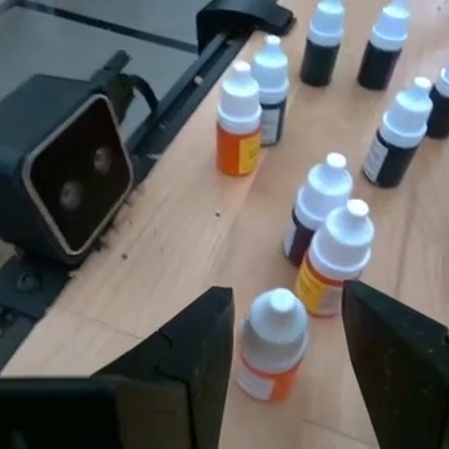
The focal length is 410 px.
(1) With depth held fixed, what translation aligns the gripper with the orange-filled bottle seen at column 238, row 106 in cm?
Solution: 1.5 left and 4.3 up
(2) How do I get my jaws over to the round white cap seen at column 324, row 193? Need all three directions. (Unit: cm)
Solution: 1.2 right, 2.1 up and 2.2 forward
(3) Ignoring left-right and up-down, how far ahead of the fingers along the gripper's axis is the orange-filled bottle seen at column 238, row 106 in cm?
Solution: 6.5
